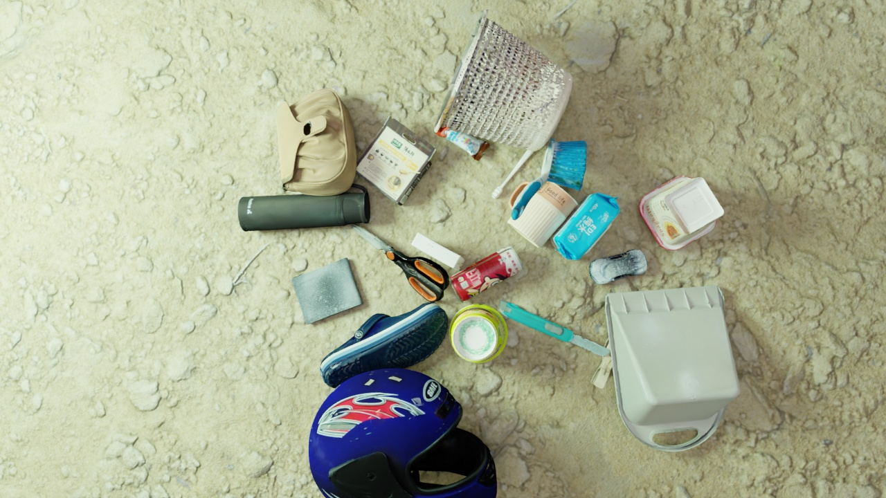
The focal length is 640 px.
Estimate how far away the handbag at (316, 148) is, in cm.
119.0
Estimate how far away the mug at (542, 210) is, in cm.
117.1
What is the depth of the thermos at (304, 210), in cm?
122.3
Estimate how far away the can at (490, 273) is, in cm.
118.1
